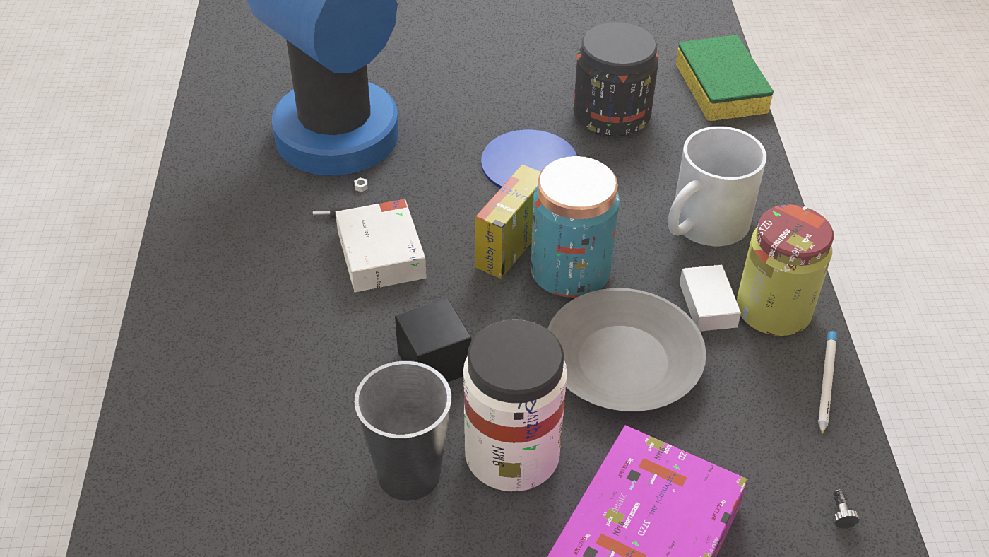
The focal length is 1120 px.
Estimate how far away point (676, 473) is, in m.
0.864
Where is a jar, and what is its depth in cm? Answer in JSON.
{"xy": [615, 78], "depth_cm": 115.4}
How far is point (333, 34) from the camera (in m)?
1.044
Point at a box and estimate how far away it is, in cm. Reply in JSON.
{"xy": [506, 223], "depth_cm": 101.9}
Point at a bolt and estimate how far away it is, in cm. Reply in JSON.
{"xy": [844, 513], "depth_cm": 86.8}
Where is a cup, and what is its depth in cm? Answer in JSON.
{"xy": [405, 412], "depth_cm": 89.6}
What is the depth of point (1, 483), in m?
1.629
